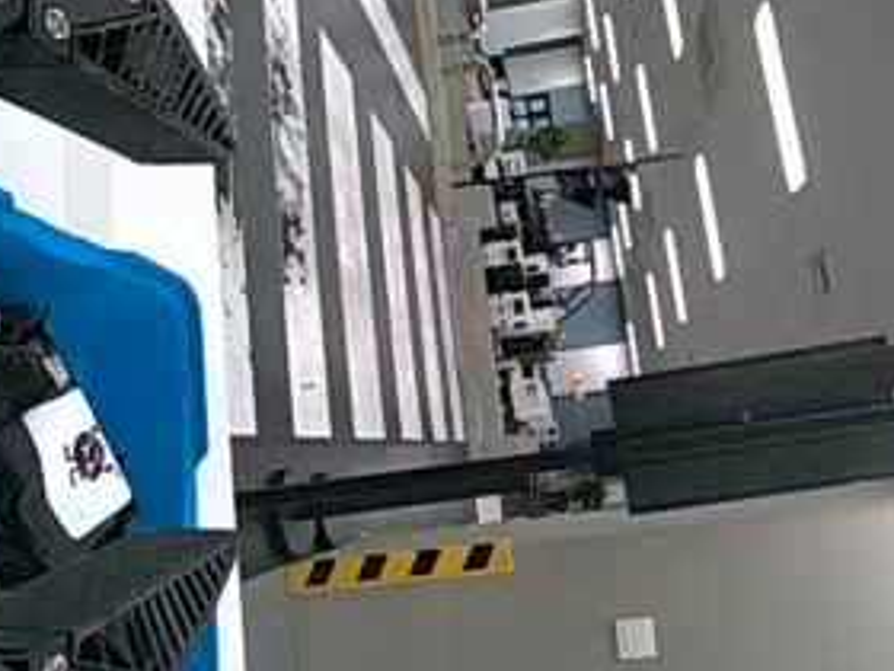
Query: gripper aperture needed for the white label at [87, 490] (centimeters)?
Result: about 3.4 cm
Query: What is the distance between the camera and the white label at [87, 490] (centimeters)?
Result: about 34.6 cm
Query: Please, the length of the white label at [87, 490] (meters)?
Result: about 0.067 m
